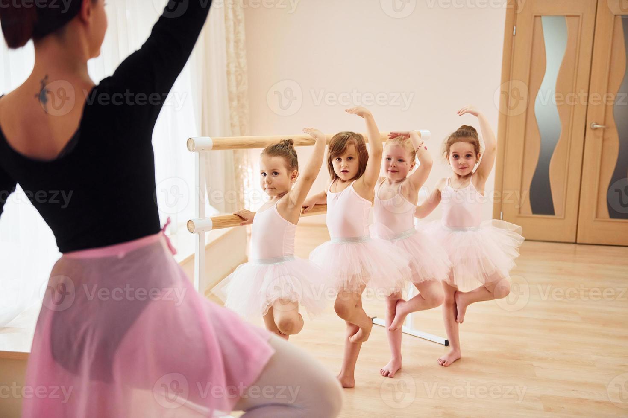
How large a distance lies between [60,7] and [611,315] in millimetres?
3212

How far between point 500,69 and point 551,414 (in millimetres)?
3477

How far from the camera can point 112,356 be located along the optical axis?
2.39 ft

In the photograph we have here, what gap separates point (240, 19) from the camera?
16.0 feet

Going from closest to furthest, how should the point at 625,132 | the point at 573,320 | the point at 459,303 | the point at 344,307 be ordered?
the point at 344,307
the point at 459,303
the point at 573,320
the point at 625,132

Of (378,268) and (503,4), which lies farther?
(503,4)

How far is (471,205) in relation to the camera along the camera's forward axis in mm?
2395

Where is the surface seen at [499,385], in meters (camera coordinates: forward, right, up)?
(2.21, 0.75, -0.71)

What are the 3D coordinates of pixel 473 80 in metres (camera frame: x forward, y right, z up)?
(4.84, 1.41, 1.14)

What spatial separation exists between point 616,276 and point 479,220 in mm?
2001

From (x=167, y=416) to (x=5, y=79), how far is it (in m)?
1.76

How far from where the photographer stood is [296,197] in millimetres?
1854

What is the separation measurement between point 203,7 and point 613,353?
2.56 metres

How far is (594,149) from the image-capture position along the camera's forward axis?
4602 millimetres

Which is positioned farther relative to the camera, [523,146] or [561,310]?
[523,146]

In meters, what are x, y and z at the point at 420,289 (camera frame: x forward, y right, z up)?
(2.21, 0.43, -0.33)

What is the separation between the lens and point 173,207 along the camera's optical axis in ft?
11.8

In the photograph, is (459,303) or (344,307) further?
(459,303)

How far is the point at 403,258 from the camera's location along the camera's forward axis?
6.98ft

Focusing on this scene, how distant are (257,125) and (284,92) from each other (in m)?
0.41

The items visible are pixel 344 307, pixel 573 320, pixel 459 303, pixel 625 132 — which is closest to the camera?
pixel 344 307

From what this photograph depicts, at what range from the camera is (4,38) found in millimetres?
715

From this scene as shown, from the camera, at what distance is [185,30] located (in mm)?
728
